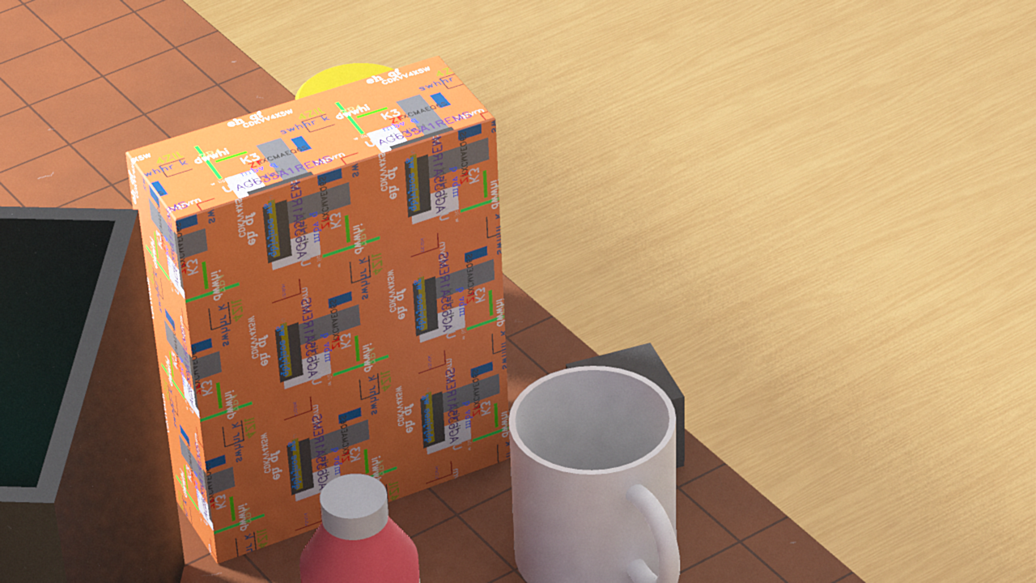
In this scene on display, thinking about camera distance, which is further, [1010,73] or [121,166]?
[1010,73]

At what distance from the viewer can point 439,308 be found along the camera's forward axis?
1557 mm

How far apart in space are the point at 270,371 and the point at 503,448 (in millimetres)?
158

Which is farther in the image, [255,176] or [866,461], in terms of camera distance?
[866,461]

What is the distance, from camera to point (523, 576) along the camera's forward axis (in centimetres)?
156.8

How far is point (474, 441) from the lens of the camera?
1619mm

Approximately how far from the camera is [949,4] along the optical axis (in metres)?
3.349

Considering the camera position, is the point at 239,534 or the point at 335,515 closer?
the point at 335,515

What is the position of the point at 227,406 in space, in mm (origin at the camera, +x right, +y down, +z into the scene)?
(-140, 55, 1528)

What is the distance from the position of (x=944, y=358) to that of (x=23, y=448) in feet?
4.900

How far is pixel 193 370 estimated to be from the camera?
1506mm

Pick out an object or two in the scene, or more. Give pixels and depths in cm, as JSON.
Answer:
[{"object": "mug", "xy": [597, 504], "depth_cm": 150.9}]

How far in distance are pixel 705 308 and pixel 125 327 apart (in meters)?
1.571

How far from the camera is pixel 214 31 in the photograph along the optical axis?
6.439 feet

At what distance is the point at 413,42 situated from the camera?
3324 millimetres

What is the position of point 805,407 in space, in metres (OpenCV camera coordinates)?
(0.257, 0.104, 2.841)

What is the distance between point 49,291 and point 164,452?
4.13 inches

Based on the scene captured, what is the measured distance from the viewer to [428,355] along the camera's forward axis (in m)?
1.571
